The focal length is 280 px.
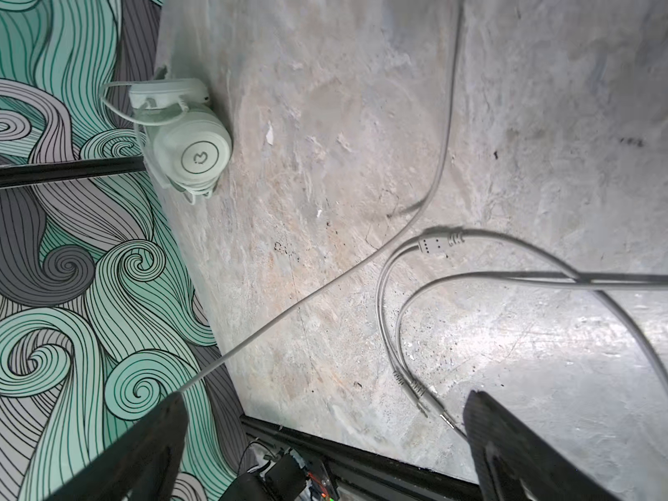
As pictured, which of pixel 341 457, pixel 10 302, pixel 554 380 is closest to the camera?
pixel 554 380

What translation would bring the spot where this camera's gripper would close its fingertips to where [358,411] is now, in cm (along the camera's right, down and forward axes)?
(3.5, 14.8, 27.8)

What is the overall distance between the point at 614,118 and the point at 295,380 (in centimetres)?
47.3

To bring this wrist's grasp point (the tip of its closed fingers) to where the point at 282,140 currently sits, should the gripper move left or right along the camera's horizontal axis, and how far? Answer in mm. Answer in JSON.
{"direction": "left", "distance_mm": 56}

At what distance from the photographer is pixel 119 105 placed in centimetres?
60.9

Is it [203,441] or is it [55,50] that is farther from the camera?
[203,441]

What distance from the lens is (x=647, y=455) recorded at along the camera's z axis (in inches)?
6.87

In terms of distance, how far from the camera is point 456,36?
0.180 meters

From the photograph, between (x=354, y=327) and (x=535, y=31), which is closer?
(x=535, y=31)

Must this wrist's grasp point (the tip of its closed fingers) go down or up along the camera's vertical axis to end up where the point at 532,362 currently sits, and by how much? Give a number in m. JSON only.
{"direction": "down", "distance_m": 0.025}

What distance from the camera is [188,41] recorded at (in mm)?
414

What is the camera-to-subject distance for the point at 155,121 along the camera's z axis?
332 millimetres

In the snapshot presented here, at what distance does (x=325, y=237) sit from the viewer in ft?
1.052

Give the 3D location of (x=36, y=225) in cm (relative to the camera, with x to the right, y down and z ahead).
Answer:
(-70.4, -5.6, 64.1)

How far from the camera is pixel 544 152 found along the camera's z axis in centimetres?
16.7

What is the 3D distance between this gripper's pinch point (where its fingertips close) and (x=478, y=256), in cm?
16.5

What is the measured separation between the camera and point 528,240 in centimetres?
18.5

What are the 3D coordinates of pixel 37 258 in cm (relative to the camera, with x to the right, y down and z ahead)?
(-68.5, 1.6, 62.8)

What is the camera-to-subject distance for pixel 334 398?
0.404m

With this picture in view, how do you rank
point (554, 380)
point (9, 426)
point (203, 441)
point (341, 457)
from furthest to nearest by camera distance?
point (203, 441), point (9, 426), point (341, 457), point (554, 380)

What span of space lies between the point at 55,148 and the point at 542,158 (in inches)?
36.39

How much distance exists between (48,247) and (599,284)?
3.135ft

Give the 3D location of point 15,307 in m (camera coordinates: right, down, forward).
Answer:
(-0.687, 0.116, 0.586)

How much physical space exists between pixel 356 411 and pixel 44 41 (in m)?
0.726

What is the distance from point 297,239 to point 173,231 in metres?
0.549

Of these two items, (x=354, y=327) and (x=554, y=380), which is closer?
(x=554, y=380)

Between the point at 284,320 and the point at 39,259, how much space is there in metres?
0.636
